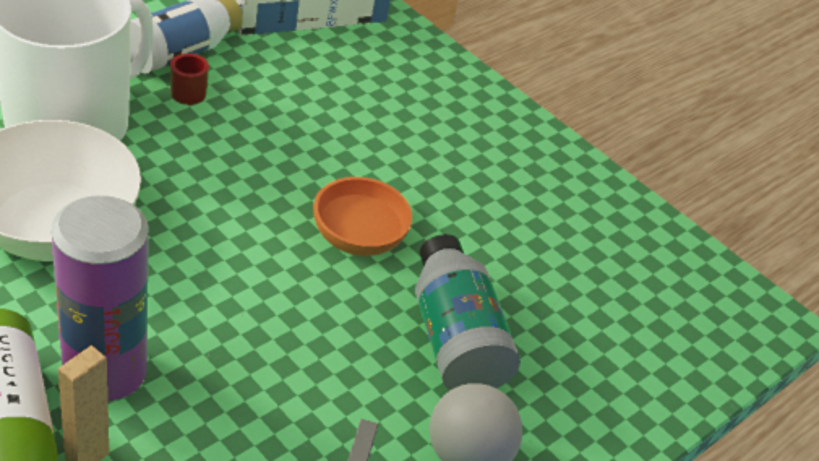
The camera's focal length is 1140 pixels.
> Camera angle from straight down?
~47°
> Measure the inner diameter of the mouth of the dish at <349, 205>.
~2.7 in
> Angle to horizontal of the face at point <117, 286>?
~90°
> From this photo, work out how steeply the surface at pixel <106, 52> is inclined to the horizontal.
~90°
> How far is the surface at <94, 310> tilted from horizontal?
~90°
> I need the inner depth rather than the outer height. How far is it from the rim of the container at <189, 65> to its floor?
~1.0 in
